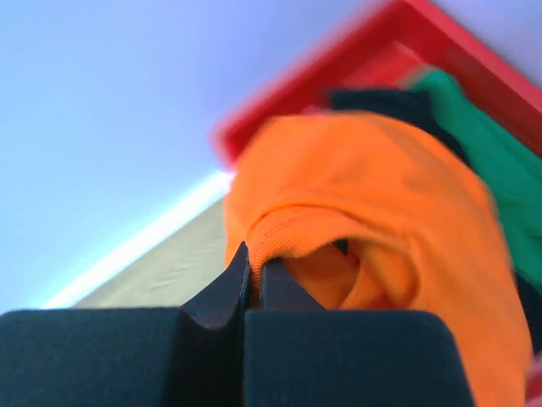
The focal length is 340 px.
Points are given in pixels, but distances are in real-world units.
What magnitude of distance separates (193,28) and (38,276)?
45.6cm

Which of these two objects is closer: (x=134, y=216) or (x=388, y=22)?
(x=388, y=22)

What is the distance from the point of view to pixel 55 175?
38.8 cm

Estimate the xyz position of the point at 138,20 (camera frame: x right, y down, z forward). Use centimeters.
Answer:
(-11.7, -16.2, 29.6)

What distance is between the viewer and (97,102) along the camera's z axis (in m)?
0.340

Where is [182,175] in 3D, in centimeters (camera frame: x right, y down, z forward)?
(-12.9, -4.0, 48.9)

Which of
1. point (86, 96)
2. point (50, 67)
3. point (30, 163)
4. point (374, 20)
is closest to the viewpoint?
point (50, 67)

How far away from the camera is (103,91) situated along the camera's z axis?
0.334 meters

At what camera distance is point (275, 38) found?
0.376 meters

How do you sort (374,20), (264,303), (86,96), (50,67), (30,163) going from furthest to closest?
(374,20), (30,163), (86,96), (50,67), (264,303)

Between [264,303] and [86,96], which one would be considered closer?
[264,303]

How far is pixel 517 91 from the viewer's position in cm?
28.6

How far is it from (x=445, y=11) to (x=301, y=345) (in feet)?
1.367

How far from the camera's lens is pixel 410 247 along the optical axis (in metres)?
0.133

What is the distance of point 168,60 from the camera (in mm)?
339

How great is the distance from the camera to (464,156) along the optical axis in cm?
32.3

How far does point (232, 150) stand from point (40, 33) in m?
0.231

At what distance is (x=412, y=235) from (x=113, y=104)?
33.2cm

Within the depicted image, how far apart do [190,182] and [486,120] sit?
385mm

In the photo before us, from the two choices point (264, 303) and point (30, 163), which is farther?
point (30, 163)

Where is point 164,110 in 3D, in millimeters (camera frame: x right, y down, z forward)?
(-122, -107, 386)

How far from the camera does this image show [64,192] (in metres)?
0.416

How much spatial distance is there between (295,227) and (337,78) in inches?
14.64
